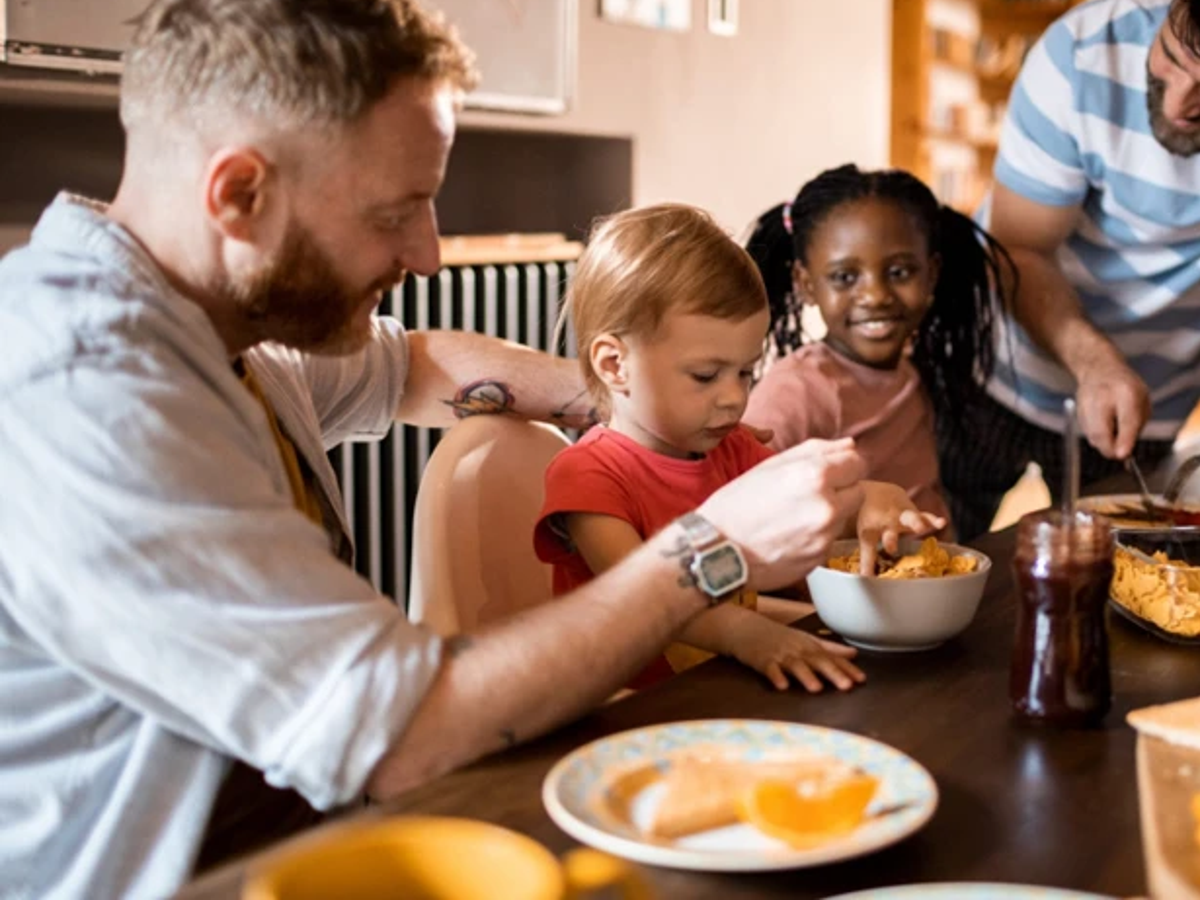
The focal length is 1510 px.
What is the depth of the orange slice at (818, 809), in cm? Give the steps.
Endpoints: (741, 805), (877, 793)
Actual size ≈ 7.7 cm
Apparent size = √((877 - 741)² + (805 - 793)²) = 137 px
Depth = focal length · actual size / apparent size = 1510 · 7.7 / 137 = 84.9 cm
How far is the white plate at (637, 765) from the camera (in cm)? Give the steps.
Endpoints: (541, 795), (937, 795)
Actual size ≈ 23.7 cm
Apparent size = 937 - 541 = 396 px
Depth = focal length · actual size / apparent size = 1510 · 23.7 / 396 = 90.4 cm
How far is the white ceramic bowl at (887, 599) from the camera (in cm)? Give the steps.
Endpoints: (806, 583), (986, 583)
Actual size ≈ 15.0 cm
Apparent size = 986 - 806 = 180 px
Depth = focal length · actual size / apparent size = 1510 · 15.0 / 180 = 125.8 cm
